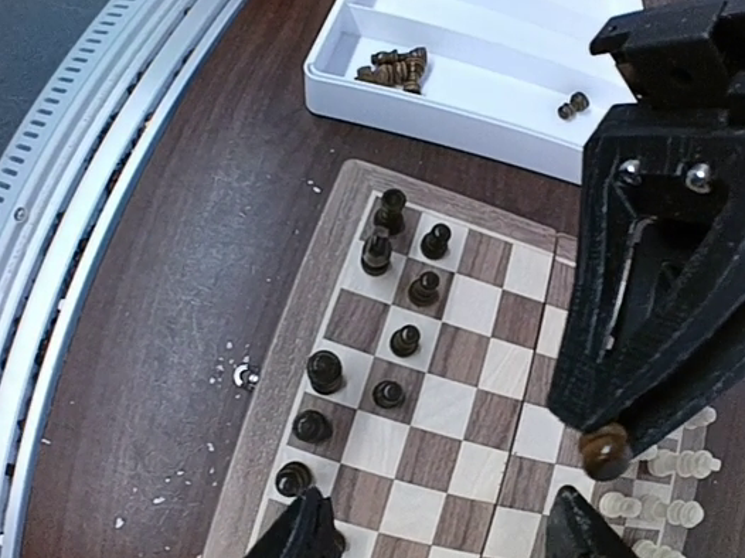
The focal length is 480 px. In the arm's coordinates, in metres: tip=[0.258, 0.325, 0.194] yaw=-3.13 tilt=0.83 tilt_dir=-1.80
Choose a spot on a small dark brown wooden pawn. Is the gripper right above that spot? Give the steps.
Small dark brown wooden pawn: pixel (605, 449)
Spot straight below the gripper: (364, 468)
Offset right in the image ≈ 0.033 m
Offset up in the image ≈ 0.012 m
Image right, in the arm's axes = (cos(yaw), sin(yaw)) = (cos(-3.13), sin(-3.13)) = (-1.000, -0.012)
Image up, in the arm's axes = (-sin(yaw), cos(yaw)) = (0.012, -1.000)
Move = offset right × image right + offset up × image up = 0.033 × (-1.000, -0.012) + 0.012 × (0.012, -1.000) = (-0.033, -0.012) m
New position = tip + move = (0.258, 0.325) + (-0.033, -0.012) = (0.225, 0.313) m
Length of the move = √((-0.033)² + (-0.012)²) = 0.035 m
Lined up (within 0.02 m)? 0.035 ≥ 0.02, so no
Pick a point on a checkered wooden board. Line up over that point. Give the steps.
Checkered wooden board: pixel (442, 483)
Spot straight below the gripper: (364, 468)
Offset right in the image ≈ 0.042 m
Offset up in the image ≈ -0.008 m
Image right, in the arm's axes = (cos(yaw), sin(yaw)) = (cos(-3.13), sin(-3.13)) = (-1.000, -0.012)
Image up, in the arm's axes = (-sin(yaw), cos(yaw)) = (0.012, -1.000)
Move = offset right × image right + offset up × image up = 0.042 × (-1.000, -0.012) + (-0.008) × (0.012, -1.000) = (-0.042, 0.007) m
New position = tip + move = (0.258, 0.325) + (-0.042, 0.007) = (0.216, 0.332) m
Length of the move = √((-0.042)² + 0.007²) = 0.043 m
Already lined up (within 0.02 m)? 0.043 ≥ 0.02, so no
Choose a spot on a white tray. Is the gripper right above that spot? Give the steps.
White tray: pixel (504, 3)
Spot straight below the gripper: (364, 468)
Offset right in the image ≈ 0.107 m
Offset up in the image ≈ 0.375 m
Image right, in the arm's axes = (cos(yaw), sin(yaw)) = (cos(-3.13), sin(-3.13)) = (-1.000, -0.012)
Image up, in the arm's axes = (-sin(yaw), cos(yaw)) = (0.012, -1.000)
Move = offset right × image right + offset up × image up = 0.107 × (-1.000, -0.012) + 0.375 × (0.012, -1.000) = (-0.102, -0.376) m
New position = tip + move = (0.258, 0.325) + (-0.102, -0.376) = (0.156, -0.051) m
Length of the move = √((-0.102)² + (-0.376)²) = 0.390 m
Lined up (within 0.02 m)? 0.390 ≥ 0.02, so no
